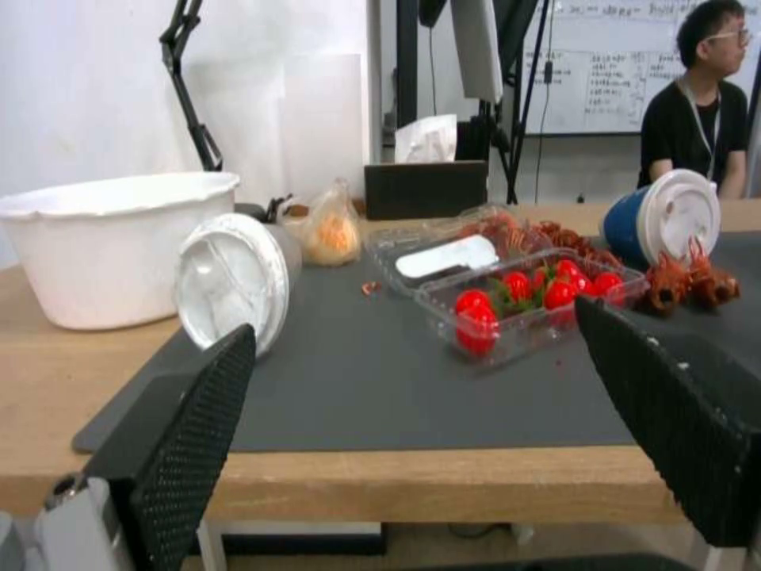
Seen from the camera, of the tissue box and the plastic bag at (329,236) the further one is the tissue box.
